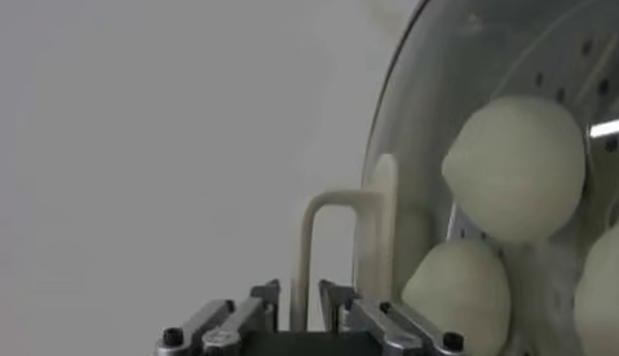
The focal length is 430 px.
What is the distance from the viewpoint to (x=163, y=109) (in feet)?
1.758

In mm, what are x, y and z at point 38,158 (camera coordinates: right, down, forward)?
(-343, -24, 514)

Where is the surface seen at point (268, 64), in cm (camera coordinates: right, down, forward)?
(-5.5, -14.8, 55.5)

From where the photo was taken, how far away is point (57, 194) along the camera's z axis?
511 millimetres

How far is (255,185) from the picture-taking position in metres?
0.534

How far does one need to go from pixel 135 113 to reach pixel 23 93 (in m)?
0.144

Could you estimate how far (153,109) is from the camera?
21.06 inches

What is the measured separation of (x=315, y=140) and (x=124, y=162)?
24.4 centimetres

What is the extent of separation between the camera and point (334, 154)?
1.800 feet

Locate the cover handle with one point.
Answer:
(375, 245)

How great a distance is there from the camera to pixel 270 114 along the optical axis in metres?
0.548

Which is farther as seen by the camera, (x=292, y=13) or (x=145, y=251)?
(x=292, y=13)

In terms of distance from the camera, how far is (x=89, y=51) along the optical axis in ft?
1.752

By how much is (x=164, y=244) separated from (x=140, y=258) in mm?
34

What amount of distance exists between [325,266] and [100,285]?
0.278 m

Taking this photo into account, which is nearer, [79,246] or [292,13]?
[79,246]

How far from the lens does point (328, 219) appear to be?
1.787 ft
